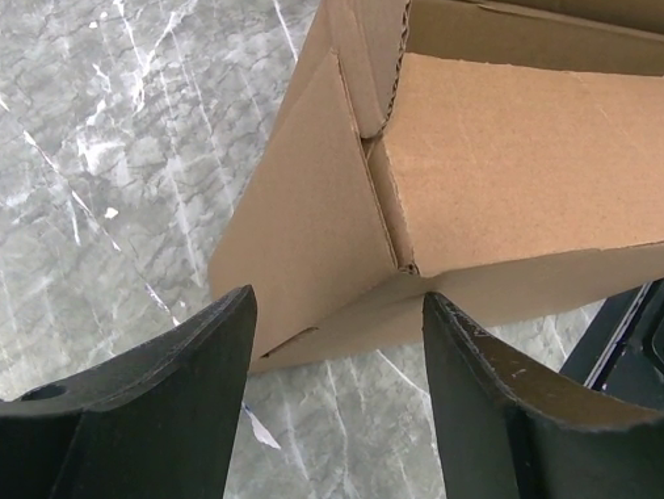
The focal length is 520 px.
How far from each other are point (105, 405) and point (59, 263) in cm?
21.6

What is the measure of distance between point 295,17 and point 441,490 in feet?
1.09

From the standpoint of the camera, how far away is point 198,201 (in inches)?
11.71

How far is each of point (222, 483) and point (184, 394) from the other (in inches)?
1.55

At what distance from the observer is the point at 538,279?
0.529 ft

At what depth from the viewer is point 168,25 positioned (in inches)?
12.97

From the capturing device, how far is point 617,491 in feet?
0.15

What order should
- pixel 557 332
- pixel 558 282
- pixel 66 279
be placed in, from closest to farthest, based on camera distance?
1. pixel 558 282
2. pixel 66 279
3. pixel 557 332

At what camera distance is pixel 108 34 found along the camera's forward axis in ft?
1.02

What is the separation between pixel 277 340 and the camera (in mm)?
184

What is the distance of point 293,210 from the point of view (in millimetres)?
157

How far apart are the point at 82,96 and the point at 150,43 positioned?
0.187 ft

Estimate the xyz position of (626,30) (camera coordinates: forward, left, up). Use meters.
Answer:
(0.182, -0.109, 0.081)

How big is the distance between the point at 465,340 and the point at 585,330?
1.072 feet

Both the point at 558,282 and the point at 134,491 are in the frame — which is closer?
the point at 134,491

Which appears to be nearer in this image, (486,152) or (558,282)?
(486,152)

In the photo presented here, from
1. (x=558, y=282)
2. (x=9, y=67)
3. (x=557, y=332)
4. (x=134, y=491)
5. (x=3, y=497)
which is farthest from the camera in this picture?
(x=557, y=332)

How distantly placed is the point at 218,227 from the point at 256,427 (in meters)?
0.11

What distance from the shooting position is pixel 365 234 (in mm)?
120

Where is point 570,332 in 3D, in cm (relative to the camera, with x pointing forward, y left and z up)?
(37.3, -17.7, -6.2)

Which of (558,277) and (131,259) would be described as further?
(131,259)

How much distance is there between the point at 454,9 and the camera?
0.15 metres

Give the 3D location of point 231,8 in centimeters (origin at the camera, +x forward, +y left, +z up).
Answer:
(35.4, 6.9, 16.6)
